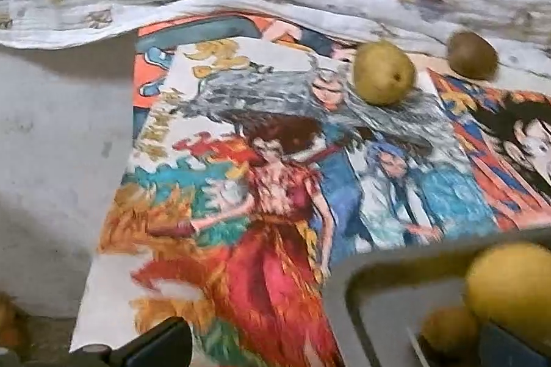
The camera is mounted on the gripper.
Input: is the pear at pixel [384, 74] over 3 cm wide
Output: yes
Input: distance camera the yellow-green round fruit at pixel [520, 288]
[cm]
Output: I'd say 21.2 cm.
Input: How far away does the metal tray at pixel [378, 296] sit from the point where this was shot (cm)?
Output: 25.0 cm.
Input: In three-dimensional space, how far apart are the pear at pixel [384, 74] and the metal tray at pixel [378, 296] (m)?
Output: Roughly 0.202 m.
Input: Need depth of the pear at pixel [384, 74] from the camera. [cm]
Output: The camera is 36.7 cm from the pear at pixel [384, 74].
